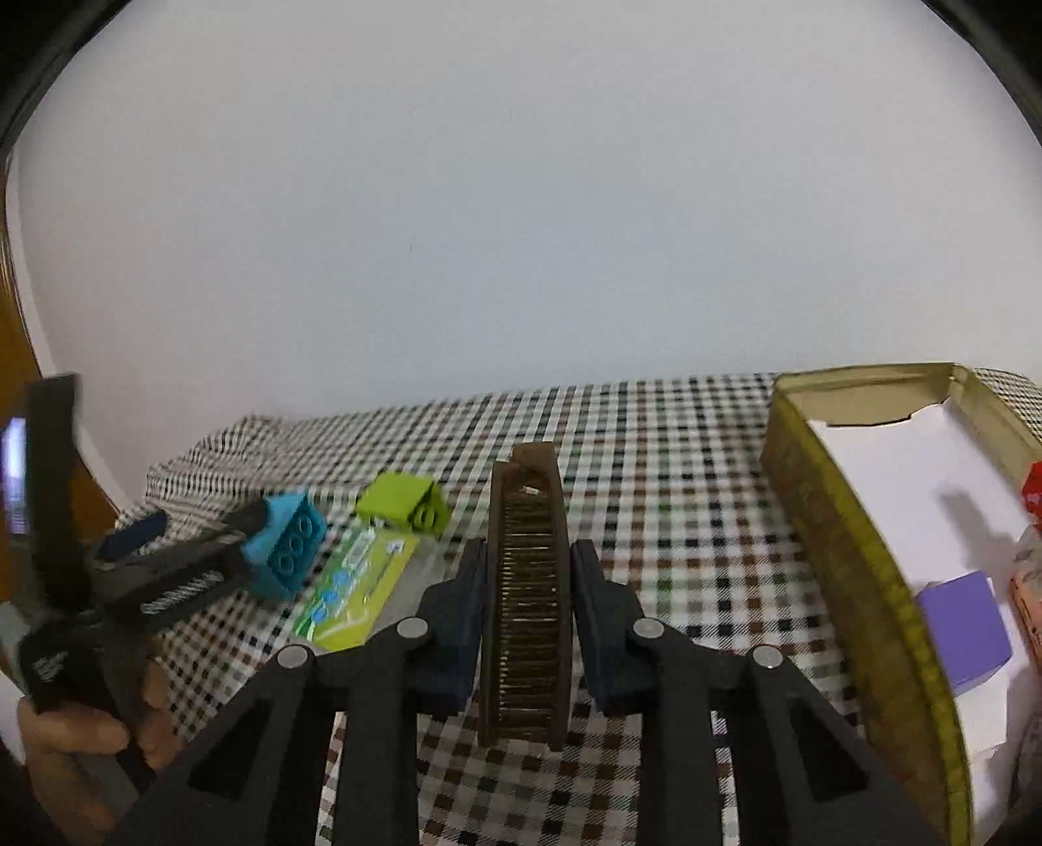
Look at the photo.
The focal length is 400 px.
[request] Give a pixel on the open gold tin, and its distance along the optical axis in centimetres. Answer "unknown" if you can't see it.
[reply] (846,560), 11 centimetres
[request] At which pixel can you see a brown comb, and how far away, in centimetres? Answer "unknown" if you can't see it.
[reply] (529,586), 10 centimetres
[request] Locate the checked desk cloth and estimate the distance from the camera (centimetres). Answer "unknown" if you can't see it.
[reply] (651,456), 23 centimetres
